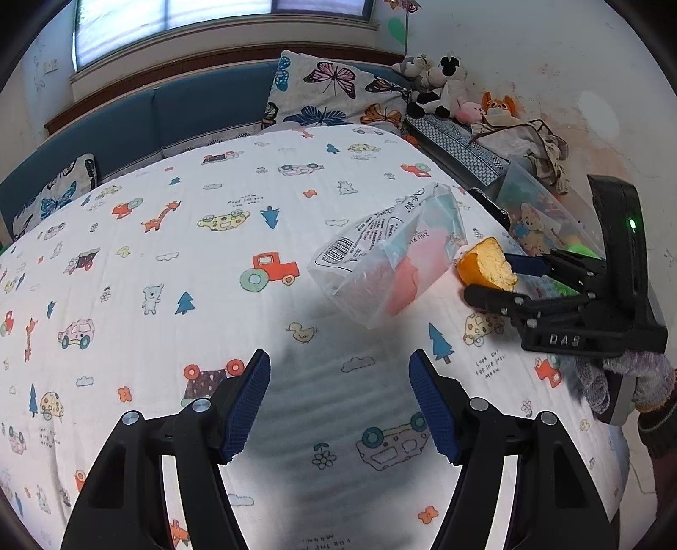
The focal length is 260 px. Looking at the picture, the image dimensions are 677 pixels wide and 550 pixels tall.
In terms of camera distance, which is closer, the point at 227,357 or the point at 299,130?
the point at 227,357

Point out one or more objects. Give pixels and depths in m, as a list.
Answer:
- crumpled plastic bag (389, 258): 0.151 m
- bed (178, 262): 0.185 m

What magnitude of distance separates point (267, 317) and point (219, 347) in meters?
0.04

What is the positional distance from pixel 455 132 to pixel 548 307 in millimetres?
1028

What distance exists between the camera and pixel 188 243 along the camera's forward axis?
7.77 inches

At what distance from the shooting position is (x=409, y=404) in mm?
145

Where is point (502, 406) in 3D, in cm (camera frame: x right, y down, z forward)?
(11.8, 8.6, 14.6)

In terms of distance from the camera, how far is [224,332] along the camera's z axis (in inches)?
6.24

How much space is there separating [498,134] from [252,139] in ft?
2.97

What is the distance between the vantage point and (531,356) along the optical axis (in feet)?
0.56

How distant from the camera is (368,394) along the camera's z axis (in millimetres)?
147

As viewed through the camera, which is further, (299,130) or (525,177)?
(525,177)

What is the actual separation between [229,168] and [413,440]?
0.32 meters

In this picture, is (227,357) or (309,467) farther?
(227,357)

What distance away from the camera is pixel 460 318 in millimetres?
186

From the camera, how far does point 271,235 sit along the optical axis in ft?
0.70

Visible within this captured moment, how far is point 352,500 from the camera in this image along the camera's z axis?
0.11 m

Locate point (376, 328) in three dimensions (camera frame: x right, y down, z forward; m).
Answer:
(0.026, 0.027, 0.174)
